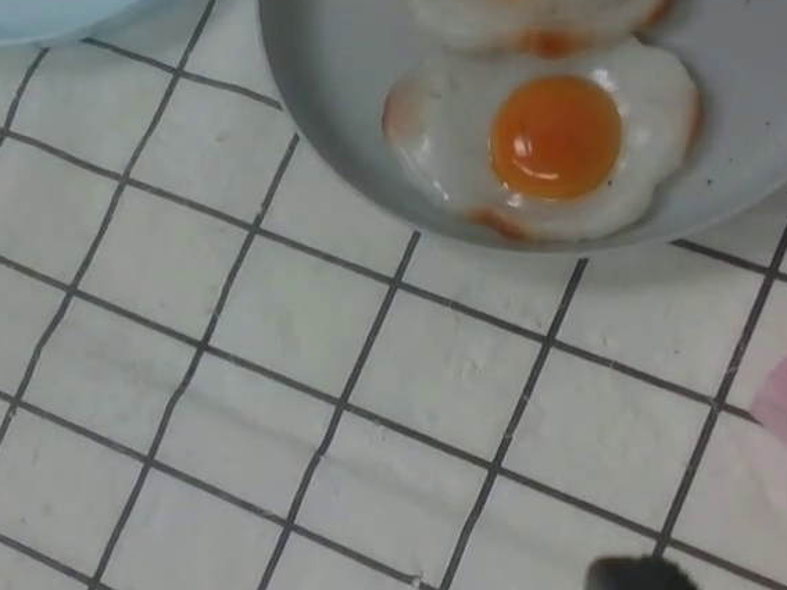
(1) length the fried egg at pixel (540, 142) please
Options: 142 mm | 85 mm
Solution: 85 mm
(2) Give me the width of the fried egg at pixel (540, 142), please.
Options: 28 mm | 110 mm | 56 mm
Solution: 56 mm
